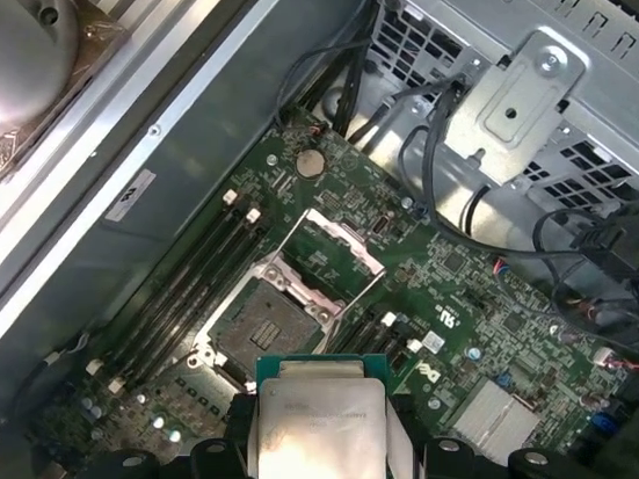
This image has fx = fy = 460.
<question>which one closer to camera, the spot at [253, 184] or the spot at [300, 40]?</question>
<answer>The spot at [300, 40].</answer>
<question>The cpu cover at pixel [331, 255] — depth? [cm] Roughly is fine.</question>
<answer>33 centimeters.</answer>
<question>Please tell me the depth of the spot at [251, 260] as seen from the camera. [cm] Roughly is fine.</question>
<answer>32 centimeters.</answer>
<question>What's the 3D distance the spot at [251, 260] to the cpu cover at pixel [331, 255]? [cm] Roughly is fine.</question>
<answer>6 centimeters.</answer>
